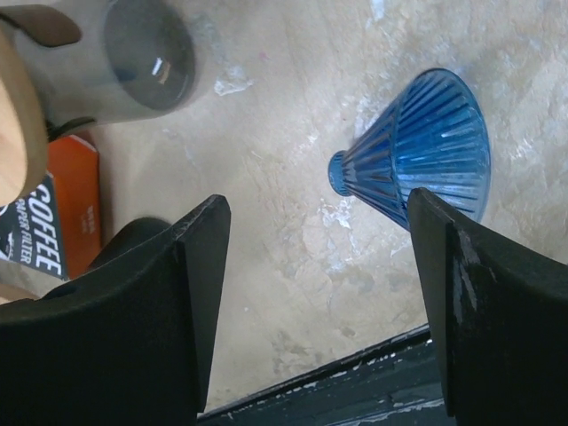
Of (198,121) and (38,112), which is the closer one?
(38,112)

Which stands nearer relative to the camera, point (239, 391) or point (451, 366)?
point (451, 366)

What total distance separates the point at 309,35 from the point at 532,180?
164mm

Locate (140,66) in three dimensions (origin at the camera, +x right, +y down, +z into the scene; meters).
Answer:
(-0.091, -0.094, 0.255)

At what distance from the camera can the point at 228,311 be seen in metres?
0.392

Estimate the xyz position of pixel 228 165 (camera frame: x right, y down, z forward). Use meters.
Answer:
(-0.044, -0.038, 0.316)

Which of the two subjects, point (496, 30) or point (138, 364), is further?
point (496, 30)

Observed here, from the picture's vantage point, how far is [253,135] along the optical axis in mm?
294

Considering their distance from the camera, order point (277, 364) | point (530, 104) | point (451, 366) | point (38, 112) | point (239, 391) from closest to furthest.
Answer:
point (451, 366) < point (38, 112) < point (530, 104) < point (277, 364) < point (239, 391)

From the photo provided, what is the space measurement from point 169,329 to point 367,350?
27.1 centimetres

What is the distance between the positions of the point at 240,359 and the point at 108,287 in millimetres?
366

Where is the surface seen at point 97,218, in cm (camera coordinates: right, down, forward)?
(-18.7, 0.6, 40.1)

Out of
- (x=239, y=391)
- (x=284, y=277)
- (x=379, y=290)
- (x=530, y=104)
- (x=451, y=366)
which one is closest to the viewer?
(x=451, y=366)

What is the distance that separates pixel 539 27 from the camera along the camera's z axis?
0.190m

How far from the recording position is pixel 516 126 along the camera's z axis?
0.694ft

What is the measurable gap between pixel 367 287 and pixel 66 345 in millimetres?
263

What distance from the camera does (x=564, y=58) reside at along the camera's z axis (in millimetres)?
189

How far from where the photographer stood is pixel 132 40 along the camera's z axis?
0.248 metres

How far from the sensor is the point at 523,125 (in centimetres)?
21.0

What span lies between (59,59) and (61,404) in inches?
7.44

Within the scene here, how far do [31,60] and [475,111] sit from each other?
0.224 meters

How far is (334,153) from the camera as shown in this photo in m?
0.270

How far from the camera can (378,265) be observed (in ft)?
0.956
